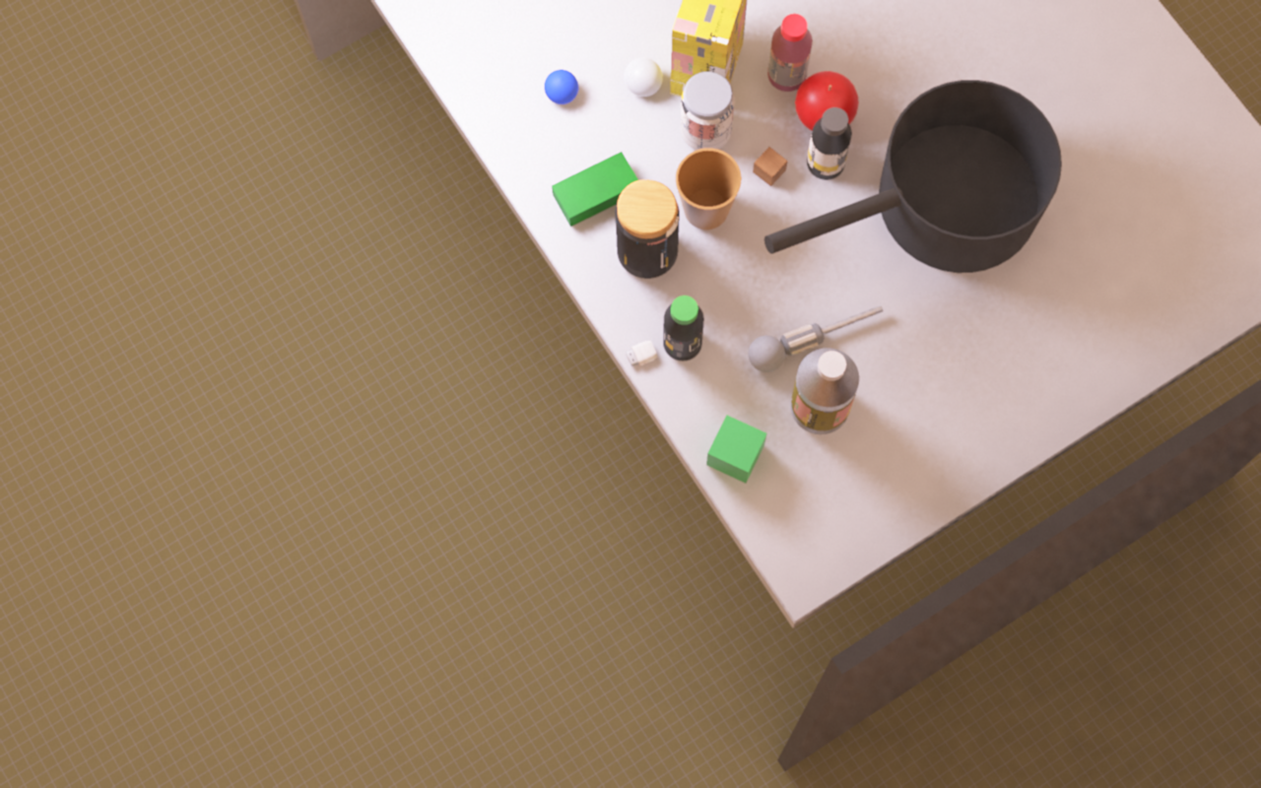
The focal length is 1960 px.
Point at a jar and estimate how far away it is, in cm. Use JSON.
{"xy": [647, 229], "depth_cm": 219.5}
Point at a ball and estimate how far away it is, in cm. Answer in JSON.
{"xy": [561, 87], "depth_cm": 235.7}
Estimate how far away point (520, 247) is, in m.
3.162
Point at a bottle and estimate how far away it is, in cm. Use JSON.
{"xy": [683, 329], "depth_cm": 220.4}
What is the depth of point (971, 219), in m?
2.340
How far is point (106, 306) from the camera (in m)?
3.138
